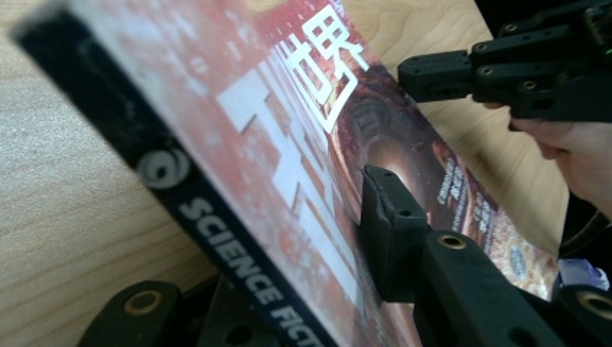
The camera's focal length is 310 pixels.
[request] How far away does the spot at pixel <446, 180> sit from the point where this was shot? Give it in centimeters. Tell me briefly.
[reply] Looking through the camera, the spot at pixel <446, 180> is about 17.9 centimetres away.
[request] How far away does the spot at pixel <75, 122> sit from the point where this was shot? Give it in centimeters. Tell me briefly.
[reply] Looking through the camera, the spot at pixel <75, 122> is about 8.8 centimetres away.
[request] How far away does the spot at pixel <84, 190> sit from the point where this was shot? Give it in centimeters. Tell me briefly.
[reply] Looking through the camera, the spot at pixel <84, 190> is about 8.4 centimetres away.
[request] How far away does the spot at pixel <459, 116> sit from the point where this was shot? Give it in centimeters. Tell me briefly.
[reply] Looking through the camera, the spot at pixel <459, 116> is about 26.3 centimetres away.
[request] How far away does the spot at pixel <48, 126> sit from the point where this was shot? Give it in centimeters. Tell me briefly.
[reply] Looking through the camera, the spot at pixel <48, 126> is about 8.4 centimetres away.
[request] How far away does the spot at pixel <481, 91> sit from the point where this was shot? Give it in centimeters. Tell me briefly.
[reply] Looking through the camera, the spot at pixel <481, 91> is about 17.0 centimetres away.
